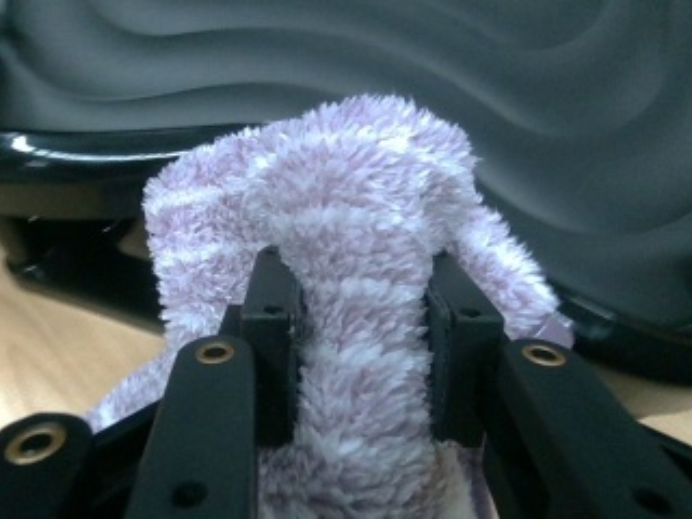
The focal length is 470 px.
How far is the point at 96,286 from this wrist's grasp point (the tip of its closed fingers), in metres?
0.15

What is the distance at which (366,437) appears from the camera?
0.08 meters

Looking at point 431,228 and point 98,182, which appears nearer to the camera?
point 431,228

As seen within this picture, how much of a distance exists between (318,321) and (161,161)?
5.5 centimetres

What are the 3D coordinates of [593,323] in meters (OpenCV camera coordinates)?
(0.052, 0.014, 0.105)

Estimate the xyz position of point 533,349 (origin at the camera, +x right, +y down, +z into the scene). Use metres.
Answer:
(0.028, 0.014, 0.074)

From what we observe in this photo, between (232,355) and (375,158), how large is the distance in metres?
0.05

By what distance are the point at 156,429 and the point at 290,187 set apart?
54 millimetres

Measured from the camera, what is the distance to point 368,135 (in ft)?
0.31

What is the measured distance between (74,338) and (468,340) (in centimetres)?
18.7

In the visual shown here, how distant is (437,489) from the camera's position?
84 mm

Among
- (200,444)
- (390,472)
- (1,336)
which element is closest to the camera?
(200,444)

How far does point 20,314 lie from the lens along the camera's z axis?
201mm

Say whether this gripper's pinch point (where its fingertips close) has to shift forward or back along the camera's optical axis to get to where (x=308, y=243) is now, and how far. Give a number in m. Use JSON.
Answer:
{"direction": "back", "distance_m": 0.022}

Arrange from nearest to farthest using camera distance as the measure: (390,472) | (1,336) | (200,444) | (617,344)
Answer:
(200,444), (390,472), (617,344), (1,336)

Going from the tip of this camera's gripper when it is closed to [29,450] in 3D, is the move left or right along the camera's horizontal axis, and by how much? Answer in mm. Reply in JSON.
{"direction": "left", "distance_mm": 37}

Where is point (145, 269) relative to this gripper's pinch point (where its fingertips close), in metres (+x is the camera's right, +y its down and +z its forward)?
(-0.095, -0.002, 0.105)

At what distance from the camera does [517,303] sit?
0.324 ft

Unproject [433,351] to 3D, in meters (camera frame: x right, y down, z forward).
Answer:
(0.015, 0.016, 0.085)

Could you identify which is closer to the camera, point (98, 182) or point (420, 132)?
point (420, 132)

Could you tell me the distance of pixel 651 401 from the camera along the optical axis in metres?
0.13

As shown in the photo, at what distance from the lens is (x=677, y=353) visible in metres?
0.12

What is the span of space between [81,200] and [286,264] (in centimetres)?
7.3

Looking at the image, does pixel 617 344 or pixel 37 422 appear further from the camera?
pixel 617 344

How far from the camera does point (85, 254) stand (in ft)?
0.70

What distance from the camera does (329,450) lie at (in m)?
0.08

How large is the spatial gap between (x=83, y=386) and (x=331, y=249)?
156 millimetres
